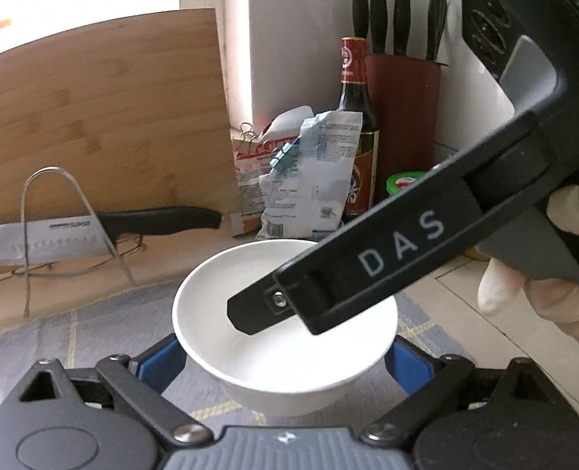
Query: How far back from point <138, 106> is point <276, 228> along the optical axis? A rough figure will do.
Result: 0.10 m
Query: Check whether the distance from the camera to point <68, 396> exceeds 0.2 m. Answer yes or no.
Result: No
Query: How distant is point <374, 316> from point <211, 30>? A rough figure will do.
Result: 0.34 m
Query: Taking depth into account, what's the distance between point <126, 373> and point <276, 228>? A rough figure will do.
Result: 0.32 m
Query: Please determine whether point <113, 83> is closer to the camera than point <126, 373>. Answer yes or no.
Result: No
Query: Is the camera more than 0.4 m away from point <374, 316>? Answer yes or no.
Result: No
Query: Compute the depth of point <211, 30> in camera coordinates. A rough figure will do.
Result: 0.31 m
